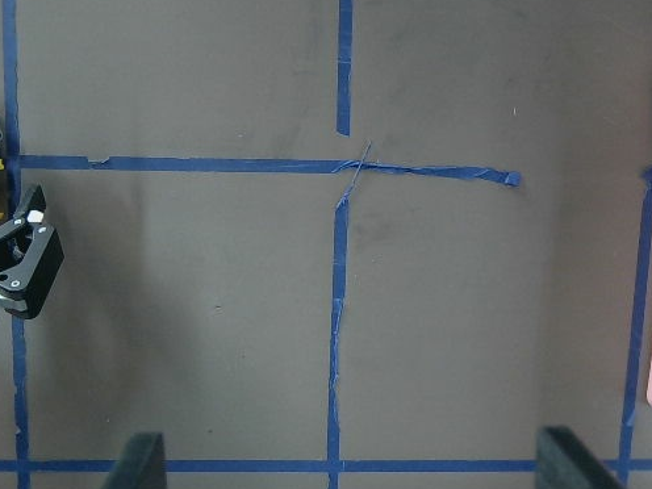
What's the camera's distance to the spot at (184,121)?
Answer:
I'd say 441 millimetres.
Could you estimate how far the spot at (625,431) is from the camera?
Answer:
Looks like 503 millimetres.
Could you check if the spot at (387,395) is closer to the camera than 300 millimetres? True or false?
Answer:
false
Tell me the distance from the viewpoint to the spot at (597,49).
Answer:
454 millimetres from the camera.
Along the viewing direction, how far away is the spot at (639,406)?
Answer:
Roughly 500 millimetres.
